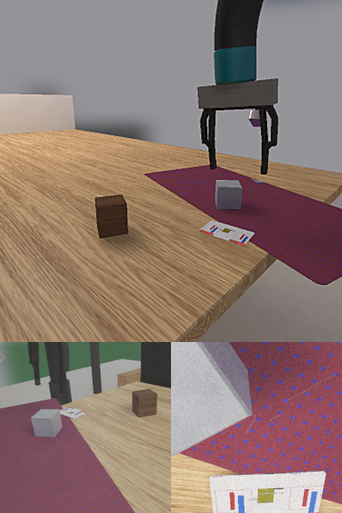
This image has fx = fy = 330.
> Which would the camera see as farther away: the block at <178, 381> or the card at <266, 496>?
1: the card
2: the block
1
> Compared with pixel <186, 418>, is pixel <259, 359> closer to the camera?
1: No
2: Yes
1
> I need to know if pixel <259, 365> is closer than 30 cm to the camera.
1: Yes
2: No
1
